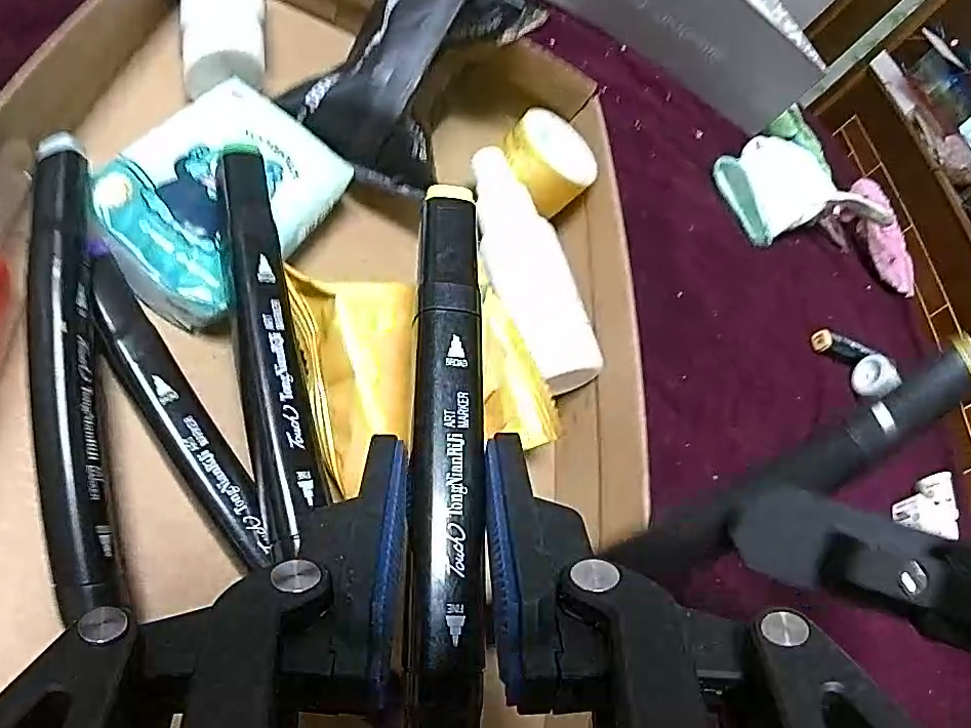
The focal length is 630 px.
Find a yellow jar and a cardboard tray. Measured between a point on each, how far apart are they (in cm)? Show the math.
Yellow jar: at (554, 158), depth ≈ 24.0 cm
Cardboard tray: at (625, 322), depth ≈ 21.3 cm
Offset in the image plane ≈ 6.6 cm
Depth offset = 24.0 − 21.3 = 2.7 cm
Straight-line distance = √(offset in the image plane² + depth offset²) = √(6.6² + 2.7²) = 7.1 cm
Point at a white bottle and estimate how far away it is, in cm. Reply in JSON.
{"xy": [538, 271], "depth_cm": 21.2}
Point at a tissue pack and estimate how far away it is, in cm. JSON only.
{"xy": [220, 189], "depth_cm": 15.9}
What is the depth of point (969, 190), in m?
0.960
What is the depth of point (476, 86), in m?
0.288
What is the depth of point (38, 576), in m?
0.111
